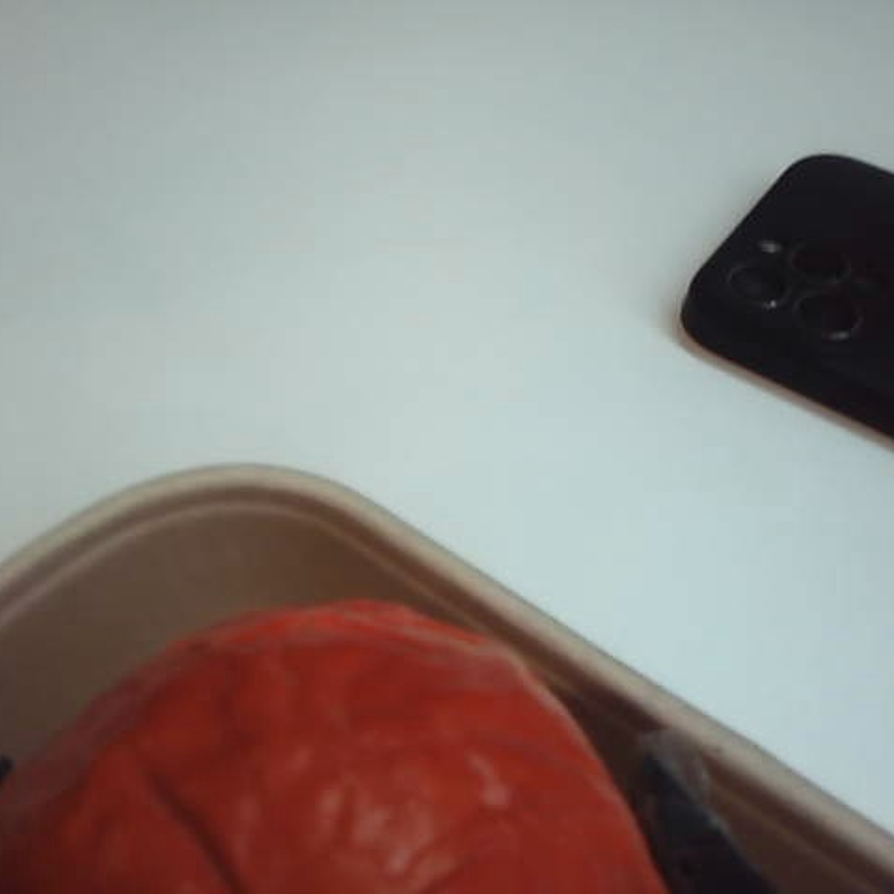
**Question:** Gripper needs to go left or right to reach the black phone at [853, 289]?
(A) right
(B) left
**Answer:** (A) right

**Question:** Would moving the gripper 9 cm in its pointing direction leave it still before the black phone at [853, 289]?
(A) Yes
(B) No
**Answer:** (A) Yes

